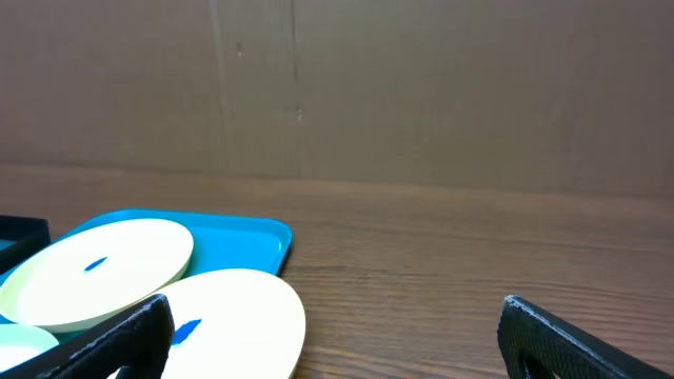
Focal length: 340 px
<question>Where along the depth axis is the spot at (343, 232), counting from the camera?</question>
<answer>48.0 cm</answer>
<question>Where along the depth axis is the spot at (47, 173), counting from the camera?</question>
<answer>71.7 cm</answer>
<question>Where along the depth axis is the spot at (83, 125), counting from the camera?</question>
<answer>70.3 cm</answer>
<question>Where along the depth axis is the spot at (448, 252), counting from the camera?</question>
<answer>43.0 cm</answer>
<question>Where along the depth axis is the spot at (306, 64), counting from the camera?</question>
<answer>56.9 cm</answer>
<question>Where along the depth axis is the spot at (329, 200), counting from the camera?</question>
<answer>56.9 cm</answer>
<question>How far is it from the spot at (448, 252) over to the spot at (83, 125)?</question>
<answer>74.7 cm</answer>
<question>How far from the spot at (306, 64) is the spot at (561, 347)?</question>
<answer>56.2 cm</answer>
